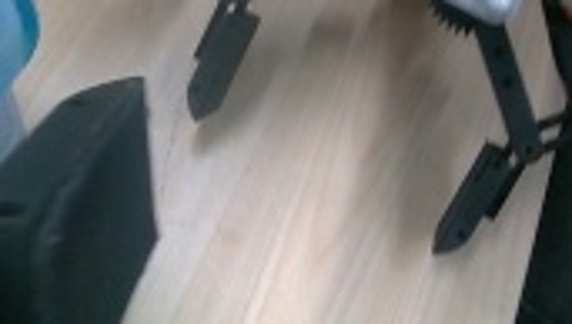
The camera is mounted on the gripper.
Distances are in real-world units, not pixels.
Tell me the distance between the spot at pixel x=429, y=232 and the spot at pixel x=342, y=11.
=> About 99 mm.
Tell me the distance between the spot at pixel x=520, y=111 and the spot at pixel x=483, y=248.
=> About 60 mm.
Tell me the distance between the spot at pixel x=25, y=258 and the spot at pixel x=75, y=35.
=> About 226 mm.
